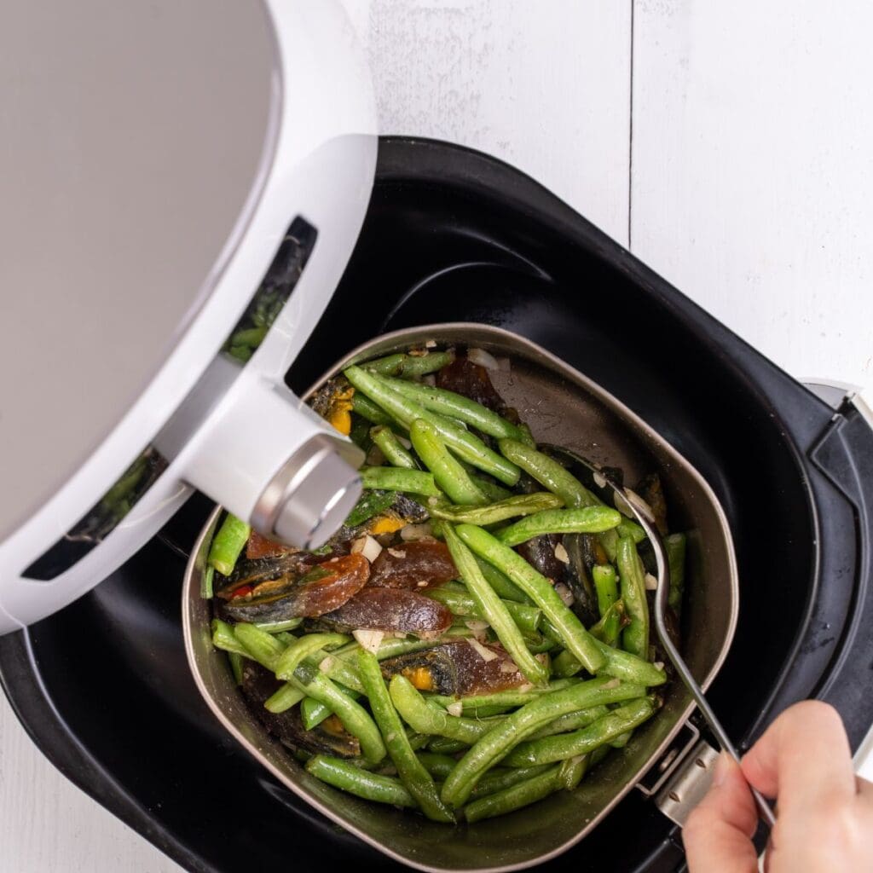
<question>Would the green bean at pixel <528, 727> be more than 100 cm from the camera in this shot?
[A] No
[B] Yes</question>
<answer>A</answer>
<question>Range to the metal fork?
[A] 135 cm
[B] 96 cm
[C] 48 cm
[D] 68 cm</question>
<answer>C</answer>
<question>For this image, is the camera closer to the point at <248, 434> or not, when compared with the point at <155, 593>?
[A] No
[B] Yes</question>
<answer>B</answer>
